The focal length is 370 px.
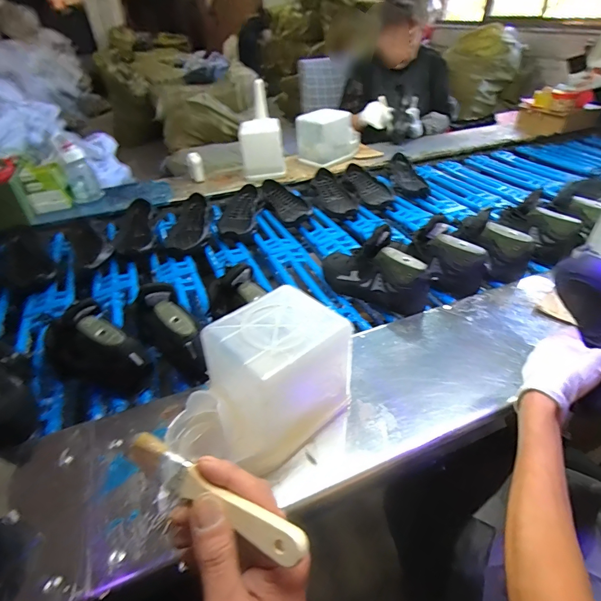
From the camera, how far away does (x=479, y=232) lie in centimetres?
80.9

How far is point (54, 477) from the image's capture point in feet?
1.60

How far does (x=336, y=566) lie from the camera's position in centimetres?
94.6

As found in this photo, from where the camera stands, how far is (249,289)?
0.65m

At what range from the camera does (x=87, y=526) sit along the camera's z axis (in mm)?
426

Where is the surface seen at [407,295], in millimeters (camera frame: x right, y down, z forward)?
(211, -9, 726)

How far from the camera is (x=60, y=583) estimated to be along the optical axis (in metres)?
0.39

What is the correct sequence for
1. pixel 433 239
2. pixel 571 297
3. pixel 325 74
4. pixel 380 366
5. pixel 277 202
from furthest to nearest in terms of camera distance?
pixel 325 74, pixel 277 202, pixel 433 239, pixel 380 366, pixel 571 297

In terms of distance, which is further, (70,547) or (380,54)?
(380,54)

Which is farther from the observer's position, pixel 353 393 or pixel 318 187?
pixel 318 187

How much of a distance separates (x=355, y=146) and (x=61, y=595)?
56.67 inches

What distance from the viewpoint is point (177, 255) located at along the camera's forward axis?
3.076 ft

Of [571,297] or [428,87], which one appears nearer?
[571,297]

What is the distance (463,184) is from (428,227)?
65.7 centimetres

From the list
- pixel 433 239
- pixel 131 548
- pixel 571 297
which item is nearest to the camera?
pixel 131 548

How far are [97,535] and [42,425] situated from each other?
0.26 meters

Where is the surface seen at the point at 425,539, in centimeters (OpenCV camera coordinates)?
(32.0, 61.0, 94.2)

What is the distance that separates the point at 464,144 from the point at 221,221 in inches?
41.93

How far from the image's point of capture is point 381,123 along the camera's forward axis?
1.53m

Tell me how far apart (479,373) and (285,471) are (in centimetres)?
34.4

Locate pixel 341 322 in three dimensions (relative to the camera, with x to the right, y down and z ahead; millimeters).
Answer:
(51, 27, 462)

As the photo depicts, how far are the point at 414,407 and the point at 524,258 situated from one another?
45.6 cm

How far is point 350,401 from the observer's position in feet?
1.81
